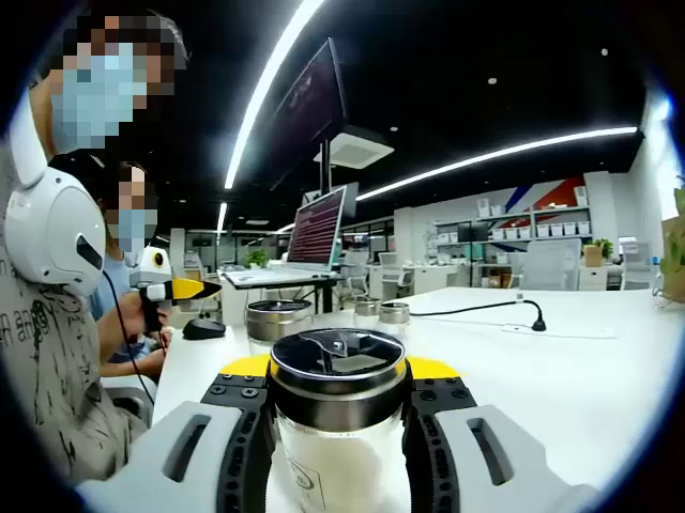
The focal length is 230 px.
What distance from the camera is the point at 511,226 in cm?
402.7

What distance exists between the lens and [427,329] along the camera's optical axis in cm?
45.3

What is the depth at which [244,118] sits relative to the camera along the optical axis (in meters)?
2.081

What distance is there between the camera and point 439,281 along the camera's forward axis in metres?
3.287

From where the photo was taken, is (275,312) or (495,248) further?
(495,248)

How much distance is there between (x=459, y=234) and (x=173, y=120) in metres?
4.950

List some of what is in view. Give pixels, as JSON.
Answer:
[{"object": "person", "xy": [49, 354]}]

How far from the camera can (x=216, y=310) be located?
2328 mm

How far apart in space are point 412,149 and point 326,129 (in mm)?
3281

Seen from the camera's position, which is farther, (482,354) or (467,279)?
(467,279)

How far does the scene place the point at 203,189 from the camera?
431.5 cm

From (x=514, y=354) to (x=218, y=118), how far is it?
3322mm

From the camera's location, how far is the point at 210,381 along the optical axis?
227 mm

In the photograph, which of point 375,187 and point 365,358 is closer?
point 365,358

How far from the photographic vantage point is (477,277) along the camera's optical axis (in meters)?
4.289

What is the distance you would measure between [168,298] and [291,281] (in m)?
0.319

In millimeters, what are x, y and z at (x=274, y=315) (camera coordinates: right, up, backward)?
(-47, -43, -150)

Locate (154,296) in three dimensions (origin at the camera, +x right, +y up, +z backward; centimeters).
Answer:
(-26.5, -5.9, -23.6)
